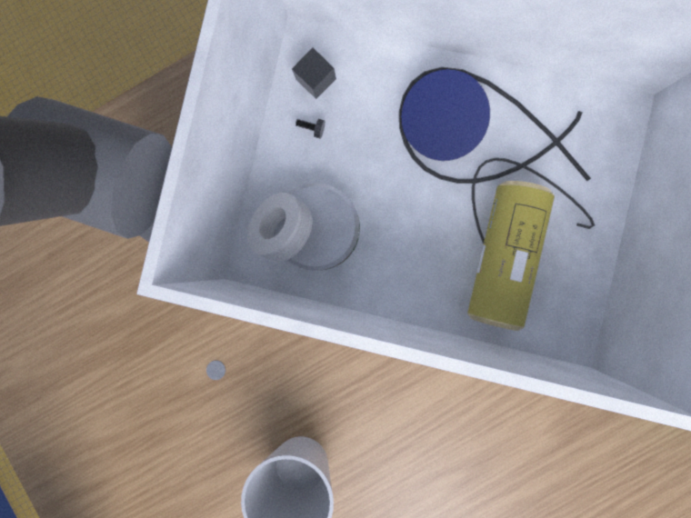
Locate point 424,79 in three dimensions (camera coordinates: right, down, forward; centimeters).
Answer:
(7.6, -17.4, 46.9)

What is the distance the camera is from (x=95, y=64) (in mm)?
1302

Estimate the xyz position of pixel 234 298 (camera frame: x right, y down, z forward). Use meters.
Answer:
(-0.085, 0.030, 0.371)

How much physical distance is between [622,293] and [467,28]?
0.945 ft

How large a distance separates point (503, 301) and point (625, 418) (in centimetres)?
19.1

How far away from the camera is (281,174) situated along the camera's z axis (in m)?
0.51

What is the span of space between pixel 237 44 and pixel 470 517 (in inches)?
19.42

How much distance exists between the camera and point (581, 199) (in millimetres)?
487

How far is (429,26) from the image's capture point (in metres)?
0.46

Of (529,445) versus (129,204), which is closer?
(129,204)

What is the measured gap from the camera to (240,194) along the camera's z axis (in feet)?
1.61

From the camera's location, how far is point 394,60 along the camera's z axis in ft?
1.64

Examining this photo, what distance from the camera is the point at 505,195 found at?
0.45m

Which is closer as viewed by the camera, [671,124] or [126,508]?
[671,124]

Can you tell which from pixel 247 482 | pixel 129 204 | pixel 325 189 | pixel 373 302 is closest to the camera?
pixel 129 204

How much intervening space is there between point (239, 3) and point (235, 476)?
1.456 ft

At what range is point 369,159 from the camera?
50.0 cm
